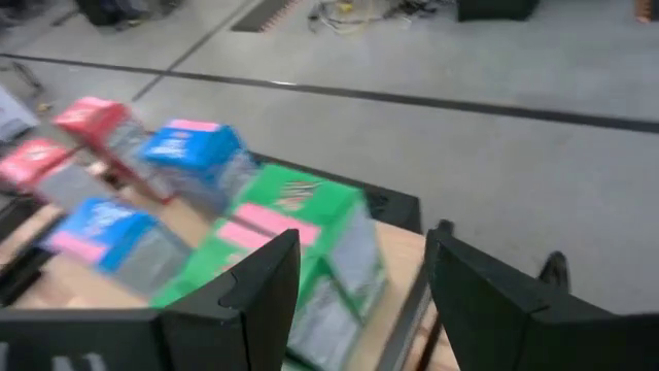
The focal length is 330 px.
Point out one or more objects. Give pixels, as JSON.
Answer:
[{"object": "green boxes", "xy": [299, 232]}]

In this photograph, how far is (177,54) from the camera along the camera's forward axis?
3.285m

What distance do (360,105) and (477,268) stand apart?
80.92 inches

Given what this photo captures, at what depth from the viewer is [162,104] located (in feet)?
8.923

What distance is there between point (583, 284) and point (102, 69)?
14.501 ft

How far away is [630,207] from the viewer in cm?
126.2

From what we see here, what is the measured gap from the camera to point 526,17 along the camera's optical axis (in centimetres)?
216.2

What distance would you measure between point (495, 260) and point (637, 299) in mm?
1423

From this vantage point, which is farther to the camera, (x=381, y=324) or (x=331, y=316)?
(x=381, y=324)

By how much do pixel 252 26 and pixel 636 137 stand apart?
306.4 cm

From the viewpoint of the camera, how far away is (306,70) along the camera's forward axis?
247.5 cm

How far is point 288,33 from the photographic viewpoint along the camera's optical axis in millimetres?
2940

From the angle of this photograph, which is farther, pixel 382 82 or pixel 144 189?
pixel 382 82

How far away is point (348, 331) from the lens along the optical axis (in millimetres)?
228

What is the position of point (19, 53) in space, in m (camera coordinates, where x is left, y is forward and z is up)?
(4.237, 4.462, 1.819)

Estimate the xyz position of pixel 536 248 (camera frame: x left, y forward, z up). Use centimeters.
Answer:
(-77.0, 126.0, -22.9)

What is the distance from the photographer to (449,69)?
2.060m

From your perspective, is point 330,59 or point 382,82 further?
point 330,59
